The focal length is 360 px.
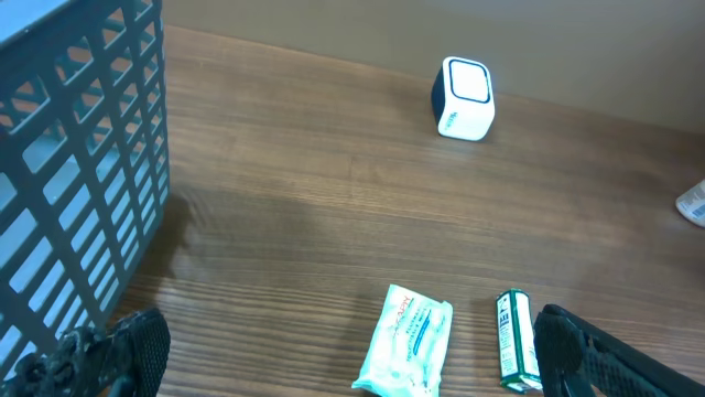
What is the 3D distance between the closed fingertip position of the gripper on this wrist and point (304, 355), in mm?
262

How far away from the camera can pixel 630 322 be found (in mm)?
438

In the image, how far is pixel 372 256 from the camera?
417 millimetres

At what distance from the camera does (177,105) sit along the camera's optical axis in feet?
1.681

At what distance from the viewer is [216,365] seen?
1.006ft

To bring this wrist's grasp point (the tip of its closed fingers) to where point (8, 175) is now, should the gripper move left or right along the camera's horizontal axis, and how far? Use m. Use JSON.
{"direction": "left", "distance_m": 0.139}

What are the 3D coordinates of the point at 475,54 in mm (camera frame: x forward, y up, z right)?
(700, 285, 237)

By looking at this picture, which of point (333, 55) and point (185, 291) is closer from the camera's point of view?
point (185, 291)

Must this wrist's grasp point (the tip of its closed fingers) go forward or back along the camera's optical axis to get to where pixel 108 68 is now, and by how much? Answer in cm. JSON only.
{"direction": "forward", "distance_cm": 9.9}

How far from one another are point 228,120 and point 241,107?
0.039 meters

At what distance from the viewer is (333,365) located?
328 millimetres

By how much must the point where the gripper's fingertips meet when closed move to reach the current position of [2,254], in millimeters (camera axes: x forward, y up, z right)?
(66, 9, -159)

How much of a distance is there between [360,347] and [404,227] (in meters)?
0.166

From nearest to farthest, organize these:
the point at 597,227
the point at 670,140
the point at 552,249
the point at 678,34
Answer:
the point at 552,249
the point at 597,227
the point at 678,34
the point at 670,140

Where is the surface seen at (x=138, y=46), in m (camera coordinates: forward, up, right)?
(0.221, 0.095, -0.135)

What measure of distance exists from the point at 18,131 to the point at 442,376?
1.176 ft

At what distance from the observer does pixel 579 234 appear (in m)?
0.524

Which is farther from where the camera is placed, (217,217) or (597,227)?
(597,227)

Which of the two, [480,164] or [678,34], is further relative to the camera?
[678,34]

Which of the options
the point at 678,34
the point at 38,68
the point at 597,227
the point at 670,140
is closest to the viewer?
the point at 38,68

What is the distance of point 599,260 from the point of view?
1.632 feet

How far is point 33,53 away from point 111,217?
15.6 cm

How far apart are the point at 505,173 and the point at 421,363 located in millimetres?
370

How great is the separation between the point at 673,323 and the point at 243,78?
2.309 feet

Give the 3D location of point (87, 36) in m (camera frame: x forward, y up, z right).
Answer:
(0.167, 0.077, -0.126)

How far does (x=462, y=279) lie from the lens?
16.71 inches

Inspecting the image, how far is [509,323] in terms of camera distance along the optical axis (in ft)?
1.207
